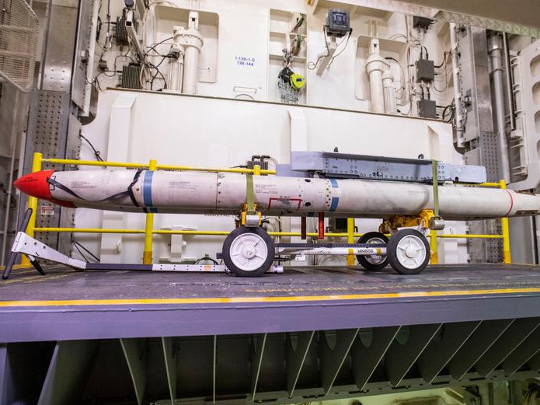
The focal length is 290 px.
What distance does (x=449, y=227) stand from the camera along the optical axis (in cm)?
490

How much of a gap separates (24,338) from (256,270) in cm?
148

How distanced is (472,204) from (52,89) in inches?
213

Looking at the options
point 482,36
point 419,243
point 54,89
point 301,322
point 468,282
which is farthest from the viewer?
point 482,36

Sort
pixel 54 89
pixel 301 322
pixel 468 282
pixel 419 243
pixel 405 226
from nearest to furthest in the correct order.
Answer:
pixel 301 322
pixel 468 282
pixel 419 243
pixel 405 226
pixel 54 89

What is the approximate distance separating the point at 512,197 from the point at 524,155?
8.04ft

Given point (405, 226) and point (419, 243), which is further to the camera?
point (405, 226)

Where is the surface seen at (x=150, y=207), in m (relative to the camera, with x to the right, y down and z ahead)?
(-1.08, 0.05, 2.75)

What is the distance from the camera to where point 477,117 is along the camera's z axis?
5171 millimetres

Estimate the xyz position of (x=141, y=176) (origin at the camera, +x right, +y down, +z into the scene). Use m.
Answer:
(-1.10, -0.22, 2.61)

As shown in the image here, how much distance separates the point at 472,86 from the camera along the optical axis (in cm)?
530

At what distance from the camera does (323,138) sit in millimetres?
4894

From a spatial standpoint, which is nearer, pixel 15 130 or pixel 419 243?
pixel 419 243

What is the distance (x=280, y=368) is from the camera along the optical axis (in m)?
2.04

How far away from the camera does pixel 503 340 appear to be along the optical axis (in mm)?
1966

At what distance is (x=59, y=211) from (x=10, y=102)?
2181 mm

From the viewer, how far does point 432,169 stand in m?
2.94

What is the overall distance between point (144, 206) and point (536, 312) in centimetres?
294

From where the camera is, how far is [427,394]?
319 cm

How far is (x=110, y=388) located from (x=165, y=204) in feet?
4.53

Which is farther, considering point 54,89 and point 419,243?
point 54,89

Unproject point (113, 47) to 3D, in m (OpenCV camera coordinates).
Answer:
(-2.78, -2.79, 5.55)

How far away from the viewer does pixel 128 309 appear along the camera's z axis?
132 centimetres
